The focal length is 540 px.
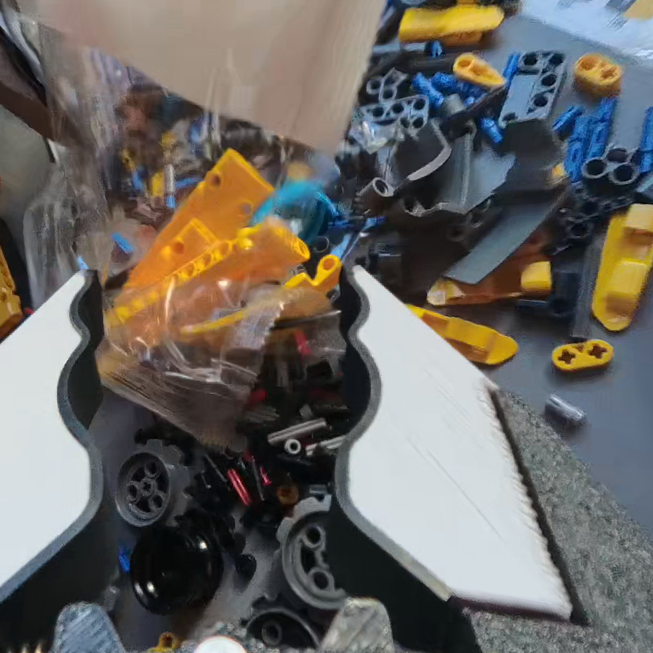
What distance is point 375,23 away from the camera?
0.11m

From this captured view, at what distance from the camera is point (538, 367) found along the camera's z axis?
0.19 m

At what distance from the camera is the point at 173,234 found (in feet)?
0.49

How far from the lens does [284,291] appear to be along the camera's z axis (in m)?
0.16

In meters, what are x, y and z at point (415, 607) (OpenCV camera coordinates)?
(0.010, 0.034, 0.069)

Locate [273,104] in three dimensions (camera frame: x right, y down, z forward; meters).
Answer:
(-0.013, -0.049, 0.118)

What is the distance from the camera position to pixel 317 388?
0.20 metres

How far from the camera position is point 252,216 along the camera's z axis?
154 millimetres

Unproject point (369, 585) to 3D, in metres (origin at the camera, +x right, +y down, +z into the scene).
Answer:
(0.005, 0.035, 0.074)

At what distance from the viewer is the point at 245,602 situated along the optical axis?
19.8 cm

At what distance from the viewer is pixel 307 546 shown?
0.18 m

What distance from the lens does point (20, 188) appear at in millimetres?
316
